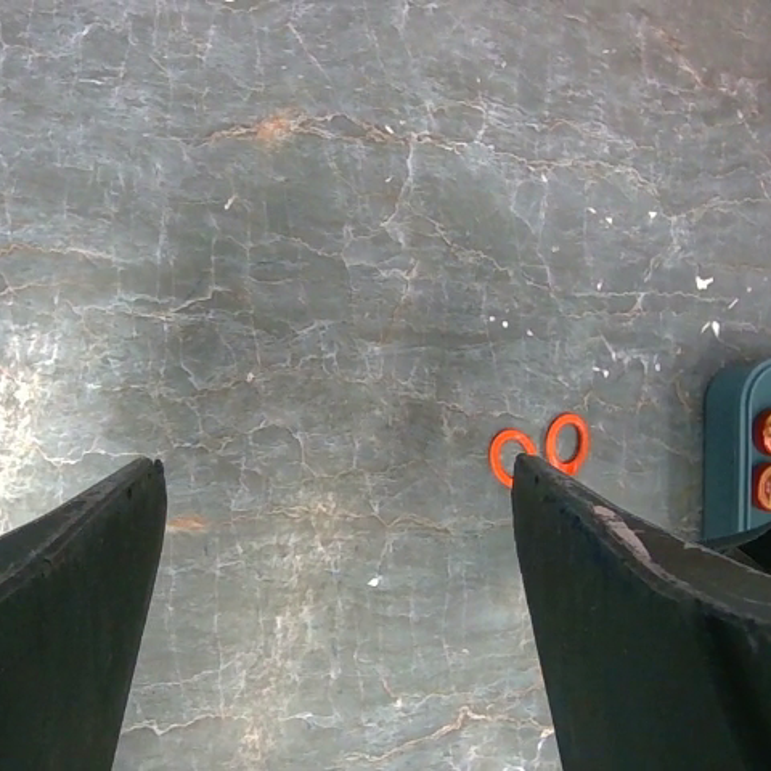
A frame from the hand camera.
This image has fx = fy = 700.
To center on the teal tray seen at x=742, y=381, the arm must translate right.
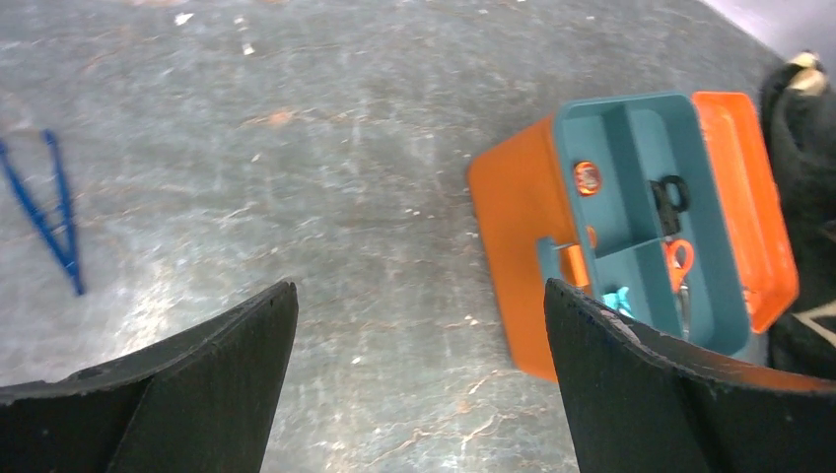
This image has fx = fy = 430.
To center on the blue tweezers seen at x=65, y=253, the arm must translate left.
